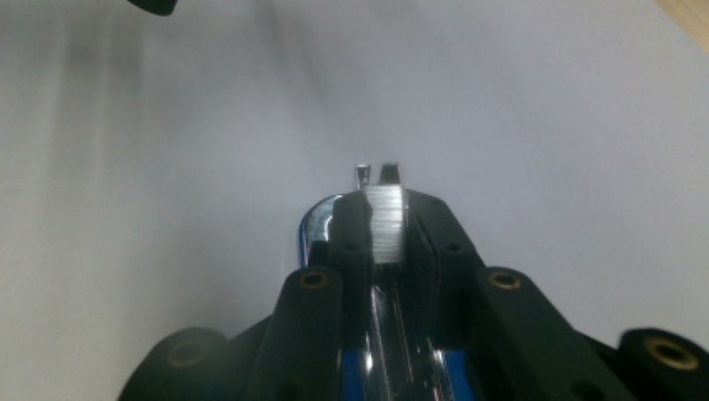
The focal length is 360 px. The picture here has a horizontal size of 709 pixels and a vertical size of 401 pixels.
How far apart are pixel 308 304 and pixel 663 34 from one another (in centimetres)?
28.1

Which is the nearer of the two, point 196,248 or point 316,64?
point 196,248

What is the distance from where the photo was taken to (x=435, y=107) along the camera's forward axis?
0.617 ft

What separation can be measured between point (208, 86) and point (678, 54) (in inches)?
10.63

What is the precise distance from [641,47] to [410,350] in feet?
0.795

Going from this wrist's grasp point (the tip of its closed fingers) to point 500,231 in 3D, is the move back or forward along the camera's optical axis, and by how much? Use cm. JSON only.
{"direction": "forward", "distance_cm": 4.2}

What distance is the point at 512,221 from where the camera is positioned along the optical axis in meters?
0.157

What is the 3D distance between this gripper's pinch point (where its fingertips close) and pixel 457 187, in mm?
65

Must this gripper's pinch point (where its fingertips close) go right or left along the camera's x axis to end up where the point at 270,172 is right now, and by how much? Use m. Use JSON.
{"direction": "left", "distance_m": 0.047}

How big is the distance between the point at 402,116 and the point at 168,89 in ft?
0.403

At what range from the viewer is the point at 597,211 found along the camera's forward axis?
0.160 meters

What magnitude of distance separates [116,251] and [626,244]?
210 millimetres

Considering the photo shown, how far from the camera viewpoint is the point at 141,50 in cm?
20.3

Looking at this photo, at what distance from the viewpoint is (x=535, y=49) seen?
21.3 cm

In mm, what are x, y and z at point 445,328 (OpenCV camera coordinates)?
(19, 27, 76)

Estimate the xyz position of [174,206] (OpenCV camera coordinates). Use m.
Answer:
(-0.077, 0.003, 0.156)

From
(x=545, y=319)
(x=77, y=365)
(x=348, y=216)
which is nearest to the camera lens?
(x=545, y=319)

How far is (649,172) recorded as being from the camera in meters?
0.171

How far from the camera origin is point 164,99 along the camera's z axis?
18.6cm

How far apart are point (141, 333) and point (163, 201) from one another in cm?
5.5

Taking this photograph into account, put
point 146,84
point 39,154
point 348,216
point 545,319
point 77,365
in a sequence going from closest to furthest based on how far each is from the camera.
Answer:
1. point 545,319
2. point 348,216
3. point 77,365
4. point 39,154
5. point 146,84

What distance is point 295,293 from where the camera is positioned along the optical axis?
67 mm

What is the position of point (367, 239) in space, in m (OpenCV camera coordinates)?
(0.003, 0.009, 0.083)

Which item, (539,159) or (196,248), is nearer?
(196,248)

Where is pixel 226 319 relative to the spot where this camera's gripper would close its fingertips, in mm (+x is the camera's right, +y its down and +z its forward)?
(-56, 38, 21)

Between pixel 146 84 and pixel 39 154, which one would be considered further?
pixel 146 84

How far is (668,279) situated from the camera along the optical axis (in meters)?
0.145
